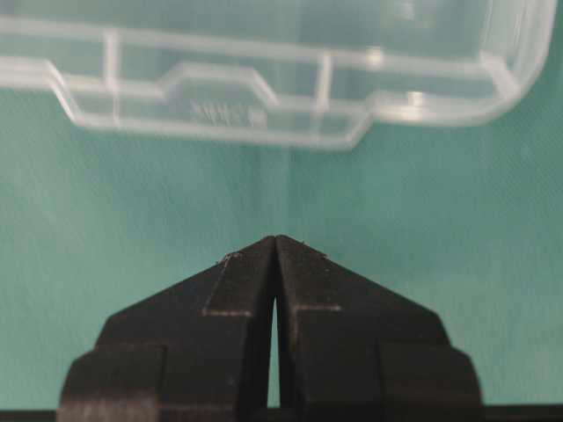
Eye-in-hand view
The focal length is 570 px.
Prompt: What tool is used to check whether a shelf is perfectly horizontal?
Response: A spirit level

Prompt: What's the camera's distance to the point at (154, 172)? Round it.
Response: The point at (154, 172) appears at a camera distance of 0.19 metres.

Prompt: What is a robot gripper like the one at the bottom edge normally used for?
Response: It is used for grasping, holding and moving objects.

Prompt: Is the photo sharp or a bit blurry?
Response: It is a bit blurry, with soft edges on the objects.

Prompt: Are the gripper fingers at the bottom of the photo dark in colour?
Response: Yes, they are dark.

